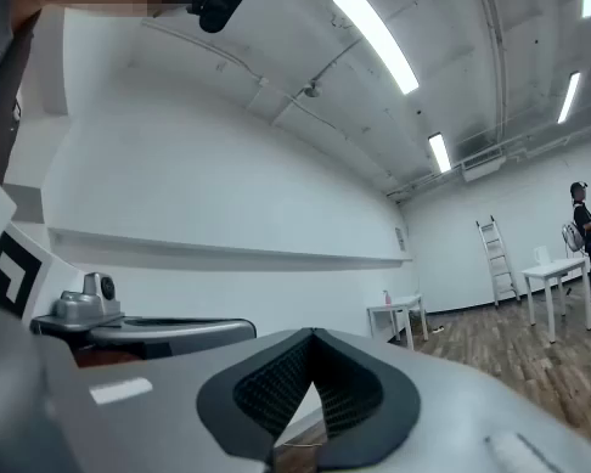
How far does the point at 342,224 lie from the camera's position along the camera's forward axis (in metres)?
2.43

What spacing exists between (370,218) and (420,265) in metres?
2.35

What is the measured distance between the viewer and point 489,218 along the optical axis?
281.6 cm

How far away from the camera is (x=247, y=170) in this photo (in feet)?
5.49

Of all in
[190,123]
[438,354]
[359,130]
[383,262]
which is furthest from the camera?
[383,262]

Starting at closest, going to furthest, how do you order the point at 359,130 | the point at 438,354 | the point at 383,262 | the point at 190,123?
the point at 190,123 → the point at 438,354 → the point at 359,130 → the point at 383,262

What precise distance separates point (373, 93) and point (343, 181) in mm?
1399

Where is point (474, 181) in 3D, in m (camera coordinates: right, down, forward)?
(4.260, -1.362, 3.100)

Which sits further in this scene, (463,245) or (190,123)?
(463,245)

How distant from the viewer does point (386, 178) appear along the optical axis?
353.6 cm

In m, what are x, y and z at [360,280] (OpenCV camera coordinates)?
(0.953, 0.653, 2.550)

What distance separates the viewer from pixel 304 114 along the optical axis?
2.09 meters

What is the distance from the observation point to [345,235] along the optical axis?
2.41 metres

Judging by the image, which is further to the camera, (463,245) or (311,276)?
(463,245)

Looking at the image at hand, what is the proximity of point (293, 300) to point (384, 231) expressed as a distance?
2540mm

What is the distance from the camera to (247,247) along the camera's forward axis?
145.0 centimetres

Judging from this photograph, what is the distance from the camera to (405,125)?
2.43 meters

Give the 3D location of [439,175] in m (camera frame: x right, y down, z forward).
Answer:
(3.280, -1.438, 3.350)

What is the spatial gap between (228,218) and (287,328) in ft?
3.63

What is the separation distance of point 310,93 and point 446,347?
3.59 m

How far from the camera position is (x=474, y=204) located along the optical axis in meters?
3.10

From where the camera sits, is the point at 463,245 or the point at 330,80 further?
the point at 463,245

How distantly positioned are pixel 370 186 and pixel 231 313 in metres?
3.48
